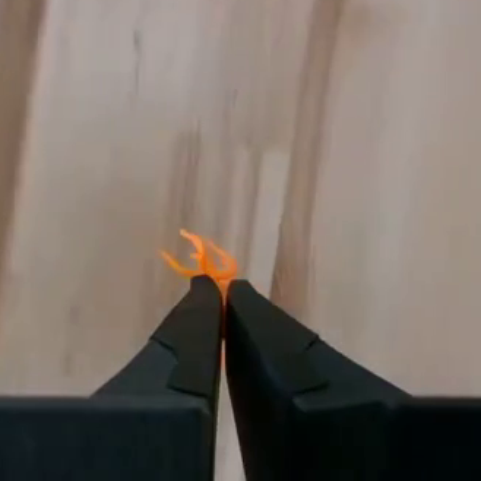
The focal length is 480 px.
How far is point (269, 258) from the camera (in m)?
0.17
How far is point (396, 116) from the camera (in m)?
0.17
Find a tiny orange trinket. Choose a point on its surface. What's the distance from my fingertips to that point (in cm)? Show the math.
Where the fingertips would meet: at (225, 304), depth ≈ 11.0 cm
Tiny orange trinket: at (201, 256), depth ≈ 16.2 cm
Ahead = object depth − fingertip depth = 16.2 − 11.0 = 5.2 cm
Right of the fingertips ≈ -0.3 cm
Down from the fingertips ≈ -0.7 cm
Straight-line distance = √(ahead² + right² + down²) = √(5.2² + (-0.3)² + (-0.7)²) = 5.3 cm
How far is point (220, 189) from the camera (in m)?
0.16
